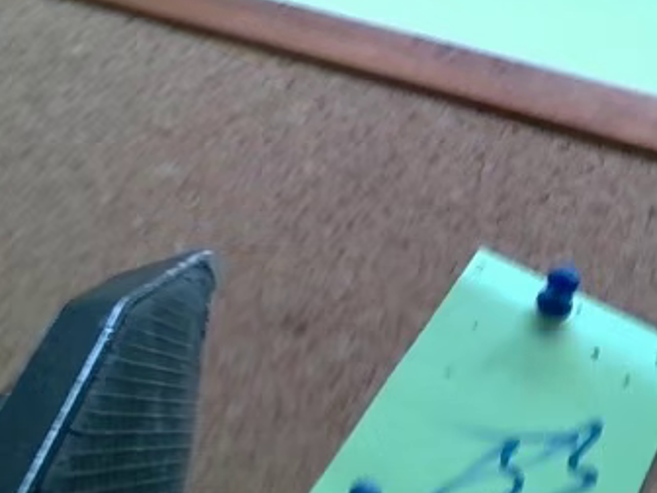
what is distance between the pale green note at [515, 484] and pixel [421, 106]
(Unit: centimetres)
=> 10.3 centimetres
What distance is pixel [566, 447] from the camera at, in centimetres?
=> 14.9 centimetres
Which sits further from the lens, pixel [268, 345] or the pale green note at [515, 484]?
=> pixel [268, 345]
